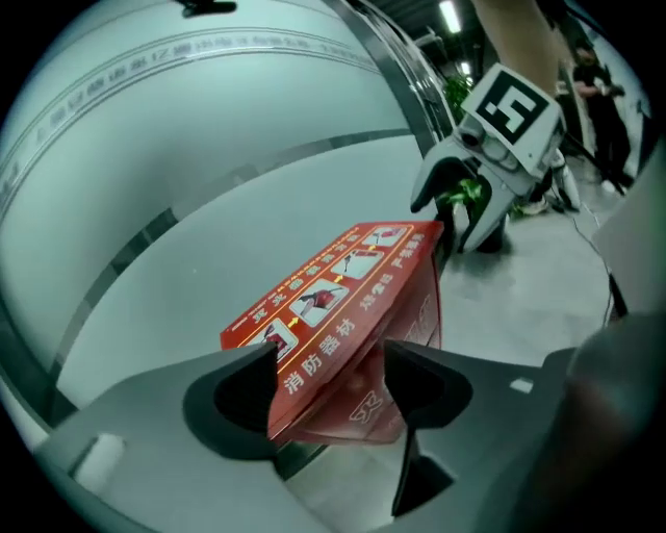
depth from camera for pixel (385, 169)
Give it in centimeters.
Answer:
63
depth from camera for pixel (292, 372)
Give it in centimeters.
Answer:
12
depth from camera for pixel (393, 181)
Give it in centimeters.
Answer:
68
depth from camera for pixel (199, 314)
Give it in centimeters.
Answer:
28
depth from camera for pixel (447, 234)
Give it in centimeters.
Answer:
101
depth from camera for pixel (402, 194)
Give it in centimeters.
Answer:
73
